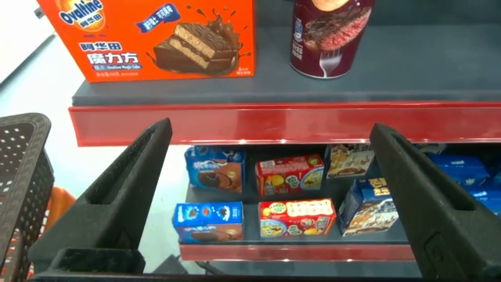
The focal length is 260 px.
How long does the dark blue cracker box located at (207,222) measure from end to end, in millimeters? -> Approx. 132 mm.
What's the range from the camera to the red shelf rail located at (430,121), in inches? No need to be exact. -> Approx. 9 in.
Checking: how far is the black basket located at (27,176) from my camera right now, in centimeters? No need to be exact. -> Approx. 26 cm.
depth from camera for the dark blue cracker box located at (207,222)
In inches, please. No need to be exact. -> Approx. 19 in.
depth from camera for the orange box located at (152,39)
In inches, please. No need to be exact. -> Approx. 9 in.
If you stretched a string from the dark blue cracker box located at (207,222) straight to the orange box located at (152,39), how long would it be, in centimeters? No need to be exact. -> Approx. 35 cm.
